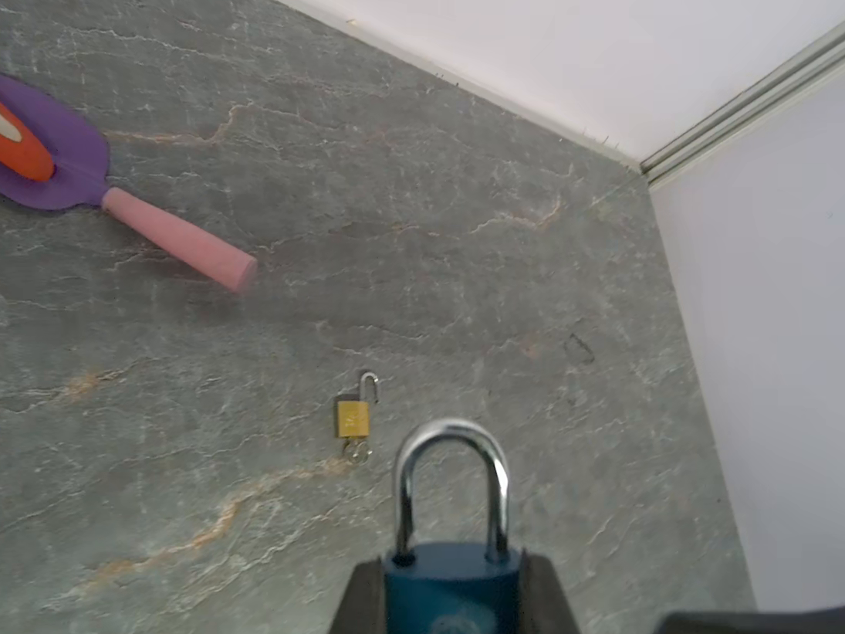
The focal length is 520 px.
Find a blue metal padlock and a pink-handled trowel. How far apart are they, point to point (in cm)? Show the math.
Blue metal padlock: at (449, 583), depth ≈ 8.3 cm
Pink-handled trowel: at (73, 142), depth ≈ 34.7 cm
Offset in the image plane ≈ 28.4 cm
Depth offset = 34.7 - 8.3 = 26.4 cm
Straight-line distance = √(offset in the image plane² + depth offset²) = √(28.4² + 26.4²) = 38.8 cm
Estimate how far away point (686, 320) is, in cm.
74.0
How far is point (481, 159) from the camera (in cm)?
59.7
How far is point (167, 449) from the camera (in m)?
0.323
